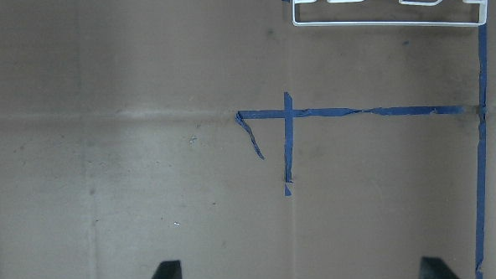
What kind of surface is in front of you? It is a flat, slightly worn grey-brown surface.
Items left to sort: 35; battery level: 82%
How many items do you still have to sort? I have 35 items left to sort.
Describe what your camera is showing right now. A dull grey-brown surface is marked with strips of blue tape, with part of a white frame-like object at the top and dark gripper tips at the bottom edge.
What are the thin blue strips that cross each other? Strips of blue tape
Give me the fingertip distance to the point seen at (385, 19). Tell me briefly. Roughly 15.1 in.
